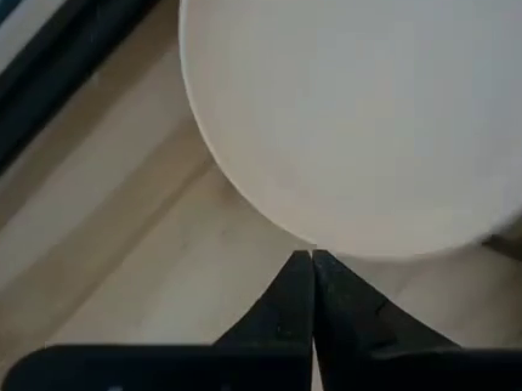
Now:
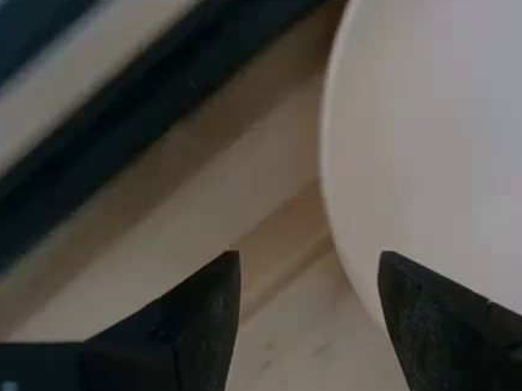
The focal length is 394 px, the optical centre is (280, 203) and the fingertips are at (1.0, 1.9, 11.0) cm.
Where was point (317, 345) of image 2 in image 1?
[220, 230]
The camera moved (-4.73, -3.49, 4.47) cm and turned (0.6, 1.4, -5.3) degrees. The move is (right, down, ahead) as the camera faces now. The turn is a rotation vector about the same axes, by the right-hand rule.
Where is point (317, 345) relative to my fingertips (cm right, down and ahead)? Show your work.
Match in image 1: (220, 230)
Lens distortion: small
Corrected for the turn = (220, 230) rotated by (-0.6, -1.4, 5.3) degrees = (208, 228)
Shift in y = 228 - 345 = -117 px
Pixels from centre = 228 - 203 = 25 px
Depth = (focal length * move down - pixels from centre * move ahead) / shift = (394 * (-3.49) - 25 * 4.47) / (-117) = (-1375.06 - 111.75) / (-117) = -1486.81 / (-117) = 12.7 cm
Right of the camera = (x - centre x) * depth / focal length = (317 - 280) * 12.7 / 394 = 1.2 cm
Down from the camera = (y - centre y) * depth / focal length = (345 - 203) * 12.7 / 394 = 4.6 cm
Offset = (right, down, depth) - fingertips = (1.2, 4.6, 12.7) - (1.0, 1.9, 11.0) = (0.2, 2.7, 1.7) cm
Between the fingers? no
